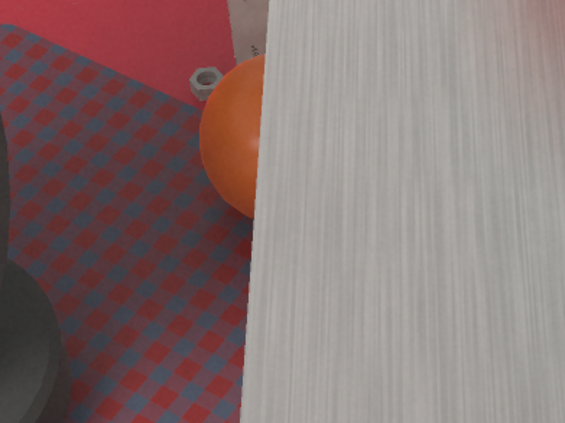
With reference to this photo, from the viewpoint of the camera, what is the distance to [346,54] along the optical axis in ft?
1.23

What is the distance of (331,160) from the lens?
0.35 metres

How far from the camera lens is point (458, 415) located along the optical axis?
0.31m

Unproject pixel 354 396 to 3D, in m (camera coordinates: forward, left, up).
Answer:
(0.312, -0.014, -0.036)

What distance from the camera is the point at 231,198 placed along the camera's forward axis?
74.0 centimetres

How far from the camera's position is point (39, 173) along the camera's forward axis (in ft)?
2.64

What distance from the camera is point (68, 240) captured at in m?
0.78

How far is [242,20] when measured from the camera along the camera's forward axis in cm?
79.3

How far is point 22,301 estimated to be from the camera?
709mm
